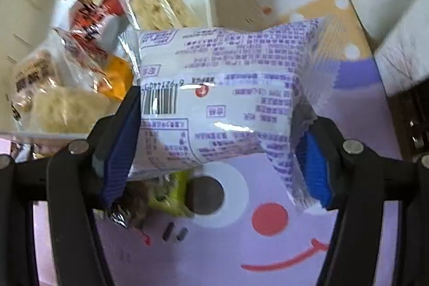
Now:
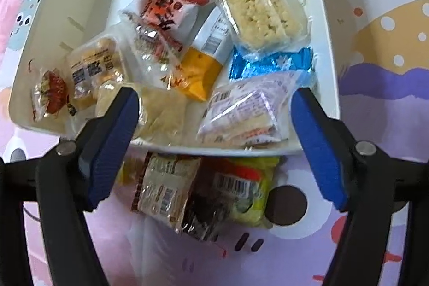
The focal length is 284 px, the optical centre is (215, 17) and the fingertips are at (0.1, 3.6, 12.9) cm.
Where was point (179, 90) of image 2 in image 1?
[102, 92]
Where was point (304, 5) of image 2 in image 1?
[206, 11]
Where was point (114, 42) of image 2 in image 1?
[49, 53]
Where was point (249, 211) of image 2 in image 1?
[166, 199]
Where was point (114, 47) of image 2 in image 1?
[49, 58]
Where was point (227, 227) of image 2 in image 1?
[150, 215]
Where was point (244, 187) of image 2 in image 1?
[160, 177]
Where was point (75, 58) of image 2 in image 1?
[18, 70]
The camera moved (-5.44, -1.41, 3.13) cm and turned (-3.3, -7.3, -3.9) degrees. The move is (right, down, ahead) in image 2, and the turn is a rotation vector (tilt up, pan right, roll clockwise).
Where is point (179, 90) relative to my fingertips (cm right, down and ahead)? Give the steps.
Same point in image 1: (102, 92)
Lens distortion: too large to triangulate
Estimated depth ≈ 27.2 cm
Right of the camera ≈ -3.6 cm
Down from the camera ≈ 7.2 cm
Offset = (right, down, depth) - fingertips = (-3.6, 7.2, 27.2) - (0.1, 3.6, 12.9) = (-3.7, 3.6, 14.3) cm
Would the fingertips close on that exact spot? no
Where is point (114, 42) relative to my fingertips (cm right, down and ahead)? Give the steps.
Same point in image 1: (49, 53)
Lens distortion: too large to triangulate
Estimated depth ≈ 30.2 cm
Right of the camera ≈ -11.2 cm
Down from the camera ≈ 2.8 cm
Offset = (right, down, depth) - fingertips = (-11.2, 2.8, 30.2) - (0.1, 3.6, 12.9) = (-11.3, -0.8, 17.3) cm
Would the fingertips close on that exact spot? no
